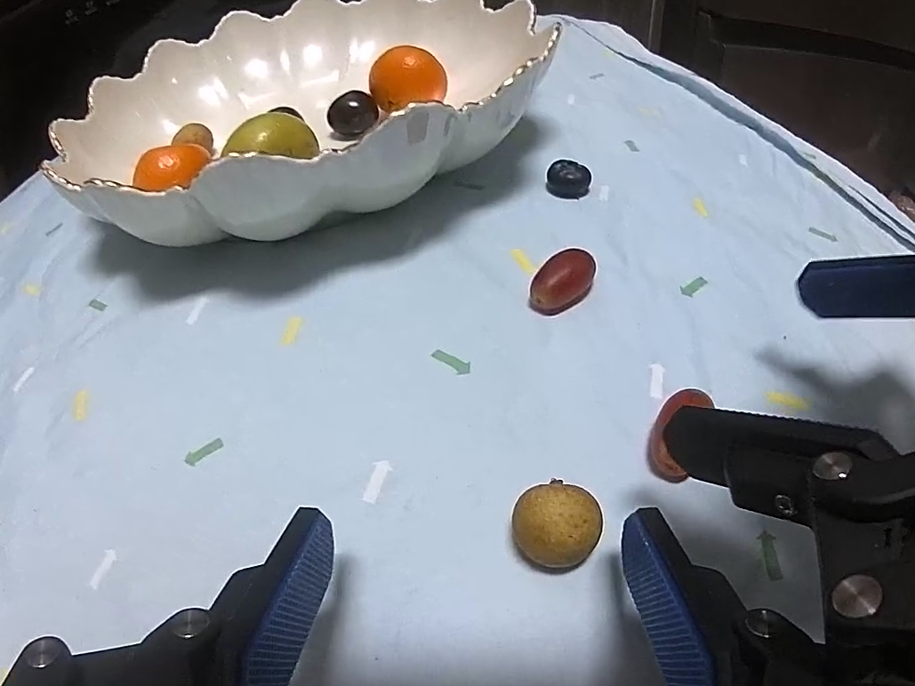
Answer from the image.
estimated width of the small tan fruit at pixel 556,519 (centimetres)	2.3
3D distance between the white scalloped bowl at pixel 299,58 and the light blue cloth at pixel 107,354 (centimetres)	26.6
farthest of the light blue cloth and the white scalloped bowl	white scalloped bowl
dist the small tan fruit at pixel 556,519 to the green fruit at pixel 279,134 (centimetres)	19.5
